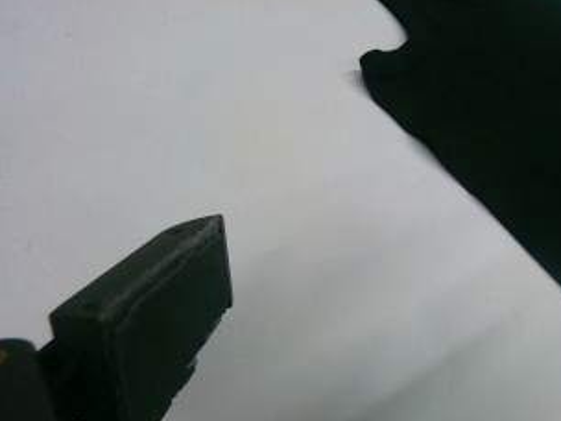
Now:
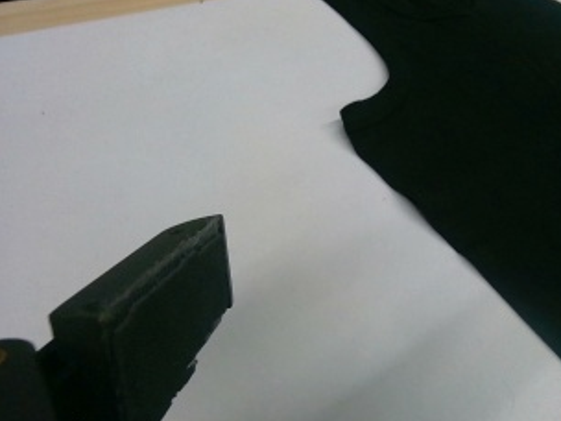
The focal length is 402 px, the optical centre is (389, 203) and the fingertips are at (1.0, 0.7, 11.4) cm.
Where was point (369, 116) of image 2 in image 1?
[387, 68]
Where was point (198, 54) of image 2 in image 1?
[223, 3]
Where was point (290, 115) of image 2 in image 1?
[309, 61]
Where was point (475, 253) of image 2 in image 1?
[486, 194]
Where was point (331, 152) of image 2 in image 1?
[348, 98]
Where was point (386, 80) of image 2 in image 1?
[405, 40]
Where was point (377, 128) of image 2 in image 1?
[394, 79]
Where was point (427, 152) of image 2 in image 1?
[442, 103]
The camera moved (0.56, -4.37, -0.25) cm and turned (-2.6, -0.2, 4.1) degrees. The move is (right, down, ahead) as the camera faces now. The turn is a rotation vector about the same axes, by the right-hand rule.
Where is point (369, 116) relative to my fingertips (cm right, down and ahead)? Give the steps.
Same point in image 1: (387, 68)
Lens distortion: small
Corrected for the turn = (387, 68) rotated by (2.6, 0.2, -4.1) degrees = (378, 48)
Disparity in y = 48 - 116 = -68 px
Pixels from centre = 48 - 203 = -155 px
Depth = (focal length * move down - pixels from centre * move ahead) / disparity = (402 * (-4.37) - (-155) * (-0.25)) / (-68) = (-1756.74 - 38.75) / (-68) = -1795.49 / (-68) = 26.4 cm
Right of the camera = (x - centre x) * depth / focal length = (369 - 389) * 26.4 / 402 = -1.3 cm
Down from the camera = (y - centre y) * depth / focal length = (116 - 203) * 26.4 / 402 = -5.7 cm
From the fingertips = (right, down, depth) - fingertips = (-1.3, -5.7, 26.4) - (1.0, 0.7, 11.4) = (-2.3, -6.4, 15.0) cm
If I closed now, would that point be between the fingertips? no
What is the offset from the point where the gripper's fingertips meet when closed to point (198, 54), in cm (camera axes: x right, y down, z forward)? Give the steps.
Same point in image 1: (223, 3)
Lens distortion: small
Corrected for the turn = (223, 3) rotated by (2.6, 0.2, -4.1) degrees = (206, -7)
Disparity in y = -7 - 54 = -61 px
Pixels from centre = -7 - 203 = -210 px
Depth = (focal length * move down - pixels from centre * move ahead) / disparity = (402 * (-4.37) - (-210) * (-0.25)) / (-61) = (-1756.74 - 52.5) / (-61) = -1809.24 / (-61) = 29.7 cm
Right of the camera = (x - centre x) * depth / focal length = (198 - 389) * 29.7 / 402 = -14.1 cm
Down from the camera = (y - centre y) * depth / focal length = (54 - 203) * 29.7 / 402 = -11.0 cm
From the fingertips = (right, down, depth) - fingertips = (-14.1, -11.0, 29.7) - (1.0, 0.7, 11.4) = (-15.1, -11.7, 18.3) cm
If I closed now, would that point be between the fingertips? no
